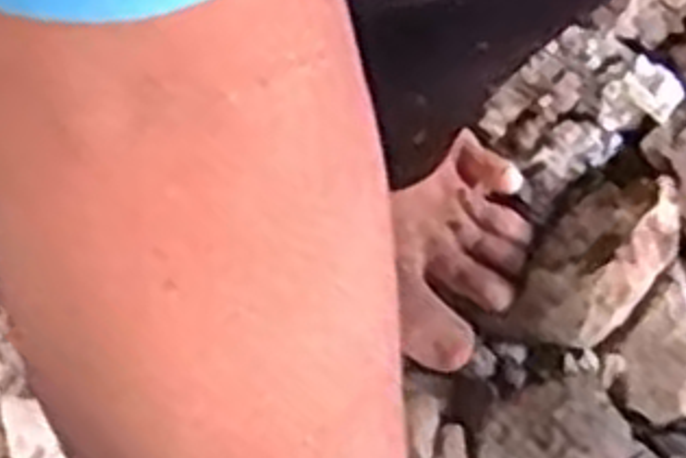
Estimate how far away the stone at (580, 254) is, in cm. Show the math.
Opposite edges: (660, 179), (533, 345)
Real size ≈ 9.6 cm
Apparent size = sqrt((660 - 533)^2 + (345 - 179)^2) = 209 px
Focal length ≈ 1370 px
Distance from the camera = focal length * real size / apparent size = 1370 * 9.6 / 209 = 62.9 cm
